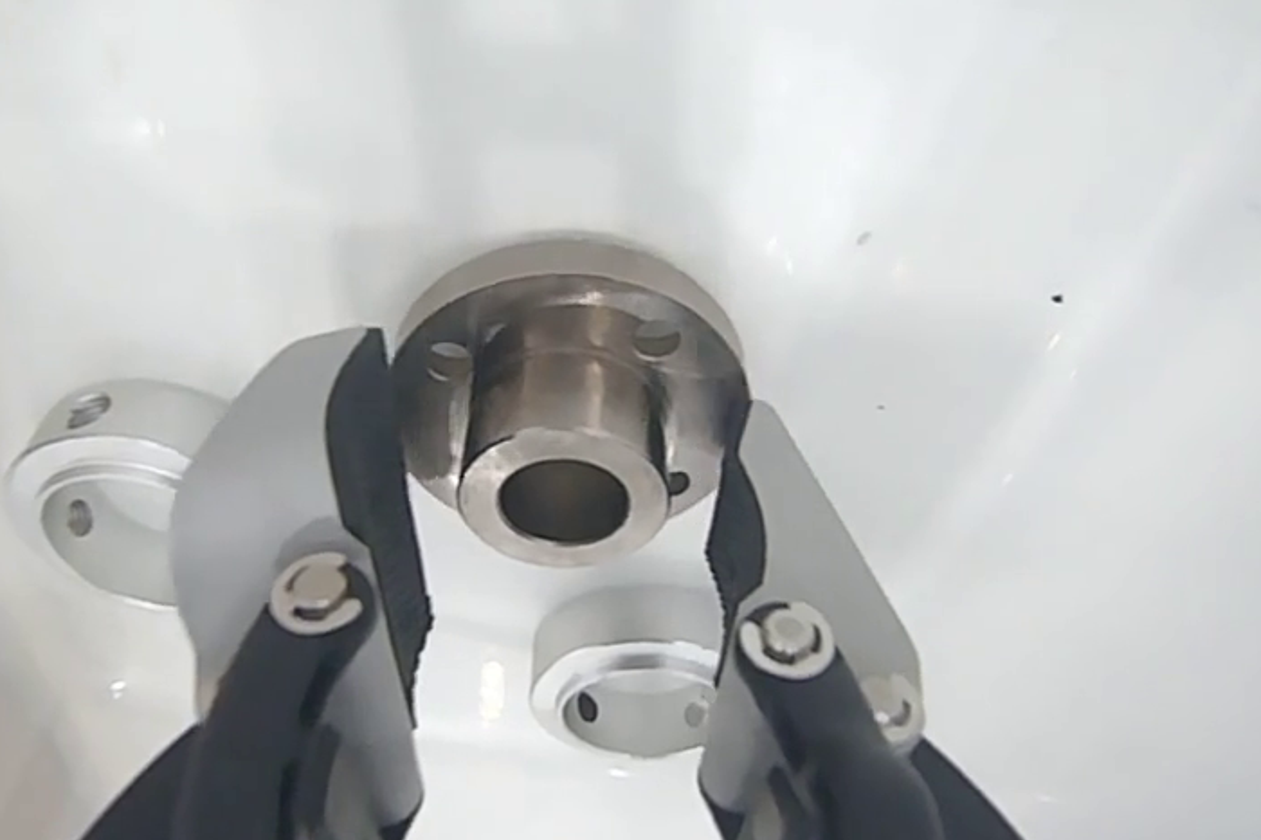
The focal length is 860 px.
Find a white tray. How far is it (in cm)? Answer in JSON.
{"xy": [1051, 4], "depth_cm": 9.7}
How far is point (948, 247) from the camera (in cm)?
11.9
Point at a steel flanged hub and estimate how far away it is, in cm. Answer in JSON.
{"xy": [564, 438], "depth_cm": 11.9}
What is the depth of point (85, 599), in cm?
18.9
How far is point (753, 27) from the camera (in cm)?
10.1
